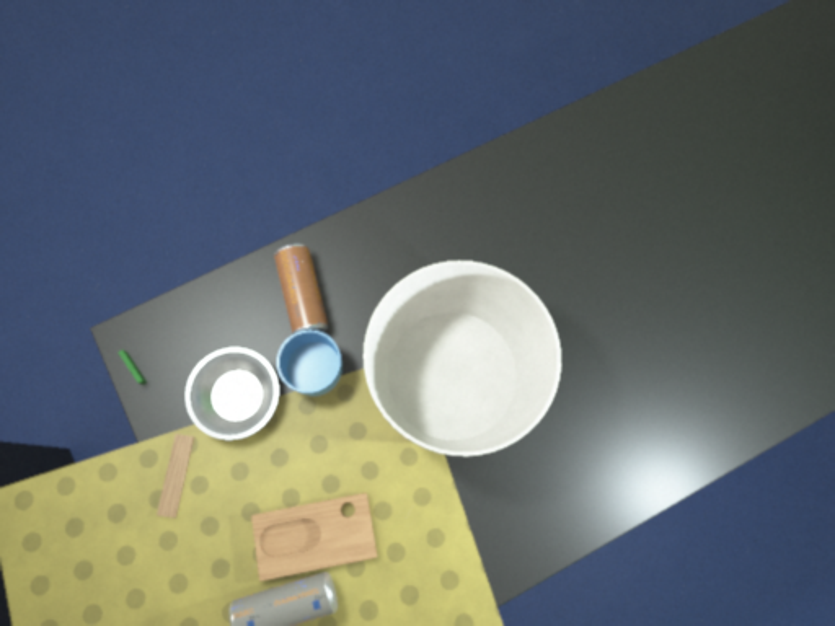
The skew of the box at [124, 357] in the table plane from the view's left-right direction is 53°.
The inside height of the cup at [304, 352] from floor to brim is 5.8 cm.
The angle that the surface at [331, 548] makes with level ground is 0°.
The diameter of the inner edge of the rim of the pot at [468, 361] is 24.3 cm.
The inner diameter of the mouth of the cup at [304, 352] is 8.4 cm.
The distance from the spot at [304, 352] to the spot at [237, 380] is 10.5 cm.
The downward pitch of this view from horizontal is 75°.
